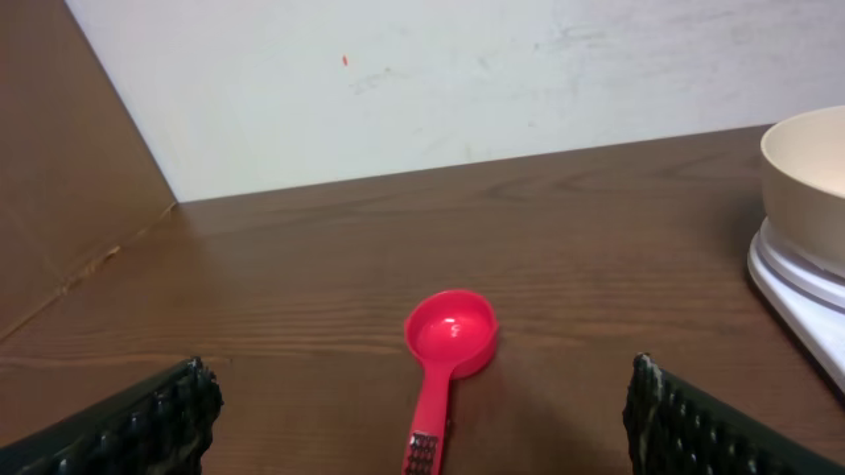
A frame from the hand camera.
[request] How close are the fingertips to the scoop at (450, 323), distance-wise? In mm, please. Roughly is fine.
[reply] About 237 mm straight-line.
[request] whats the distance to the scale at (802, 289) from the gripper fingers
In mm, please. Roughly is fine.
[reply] The scale is 296 mm away.
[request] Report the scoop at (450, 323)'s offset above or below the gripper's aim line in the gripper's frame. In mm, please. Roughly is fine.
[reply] It's 132 mm down.
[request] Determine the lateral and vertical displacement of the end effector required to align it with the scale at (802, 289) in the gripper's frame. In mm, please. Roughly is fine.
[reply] It's 239 mm right and 76 mm down in the gripper's frame.
